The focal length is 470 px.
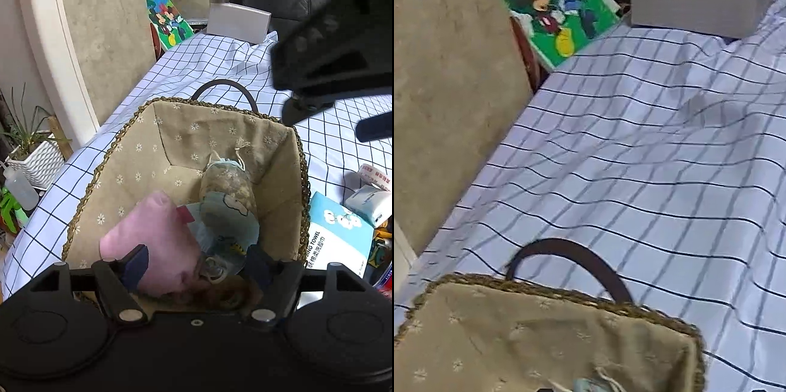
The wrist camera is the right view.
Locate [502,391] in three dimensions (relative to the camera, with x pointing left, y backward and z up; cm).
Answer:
(6.6, -31.3, -13.6)

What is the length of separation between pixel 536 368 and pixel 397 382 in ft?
0.306

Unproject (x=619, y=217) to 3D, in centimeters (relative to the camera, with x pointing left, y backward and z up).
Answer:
(-2.6, -42.5, -1.9)

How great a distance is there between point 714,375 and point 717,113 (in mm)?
324

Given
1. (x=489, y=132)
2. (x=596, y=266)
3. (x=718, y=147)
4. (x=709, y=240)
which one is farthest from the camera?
(x=489, y=132)

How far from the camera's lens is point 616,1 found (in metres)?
0.962

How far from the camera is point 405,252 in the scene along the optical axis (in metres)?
0.554

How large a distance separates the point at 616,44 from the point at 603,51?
0.073ft

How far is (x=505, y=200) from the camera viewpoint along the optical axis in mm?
489

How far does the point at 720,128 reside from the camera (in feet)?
1.665

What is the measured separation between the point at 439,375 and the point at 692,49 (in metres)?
0.554

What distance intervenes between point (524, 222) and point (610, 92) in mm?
294

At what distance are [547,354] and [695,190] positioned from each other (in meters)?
0.210

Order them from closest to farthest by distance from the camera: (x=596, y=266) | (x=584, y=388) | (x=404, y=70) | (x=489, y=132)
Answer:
(x=596, y=266), (x=584, y=388), (x=404, y=70), (x=489, y=132)

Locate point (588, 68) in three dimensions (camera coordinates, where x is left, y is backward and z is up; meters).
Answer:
(0.006, -0.720, 0.200)

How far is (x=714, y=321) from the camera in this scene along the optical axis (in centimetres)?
31.3

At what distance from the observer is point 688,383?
21.0 cm

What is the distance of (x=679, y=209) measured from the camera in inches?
16.28

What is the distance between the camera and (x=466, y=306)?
28.5 centimetres

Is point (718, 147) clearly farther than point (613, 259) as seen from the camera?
Yes

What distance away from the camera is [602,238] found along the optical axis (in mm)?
404

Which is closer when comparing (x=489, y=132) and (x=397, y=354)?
(x=397, y=354)

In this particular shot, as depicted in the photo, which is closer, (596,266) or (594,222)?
(596,266)
